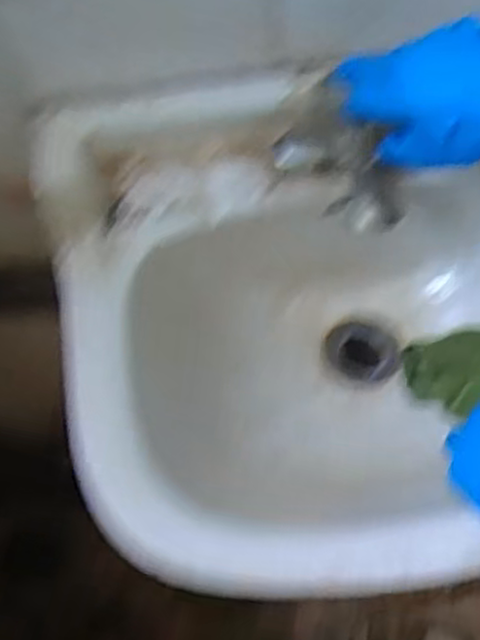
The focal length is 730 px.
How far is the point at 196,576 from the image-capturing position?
473mm

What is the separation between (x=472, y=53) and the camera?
0.419 m

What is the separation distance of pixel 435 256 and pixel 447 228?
0.029 metres

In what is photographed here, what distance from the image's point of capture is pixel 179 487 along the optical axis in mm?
502

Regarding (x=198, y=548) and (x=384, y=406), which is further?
(x=384, y=406)

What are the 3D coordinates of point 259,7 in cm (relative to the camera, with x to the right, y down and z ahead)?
(1.6, -23.0, 53.7)

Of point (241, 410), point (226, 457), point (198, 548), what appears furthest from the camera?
point (241, 410)

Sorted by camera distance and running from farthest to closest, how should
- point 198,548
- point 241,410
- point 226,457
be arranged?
1. point 241,410
2. point 226,457
3. point 198,548

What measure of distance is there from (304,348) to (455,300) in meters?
0.150

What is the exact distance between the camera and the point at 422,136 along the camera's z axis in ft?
1.451

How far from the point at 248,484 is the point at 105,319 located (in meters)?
0.161

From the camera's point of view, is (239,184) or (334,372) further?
(334,372)

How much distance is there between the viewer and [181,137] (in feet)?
1.959

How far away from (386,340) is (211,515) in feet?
0.958

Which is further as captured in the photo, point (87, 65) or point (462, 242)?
point (462, 242)

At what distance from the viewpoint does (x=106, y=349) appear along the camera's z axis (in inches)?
21.28

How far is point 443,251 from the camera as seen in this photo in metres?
0.646

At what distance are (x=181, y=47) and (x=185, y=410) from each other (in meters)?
0.286

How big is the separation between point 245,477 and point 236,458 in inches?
0.92

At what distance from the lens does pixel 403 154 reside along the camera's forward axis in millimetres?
463

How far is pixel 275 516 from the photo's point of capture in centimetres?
49.7

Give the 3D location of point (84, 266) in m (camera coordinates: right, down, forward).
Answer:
(-0.116, -0.040, 0.570)

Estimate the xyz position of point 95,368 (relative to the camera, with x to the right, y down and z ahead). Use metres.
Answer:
(-0.101, 0.034, 0.536)
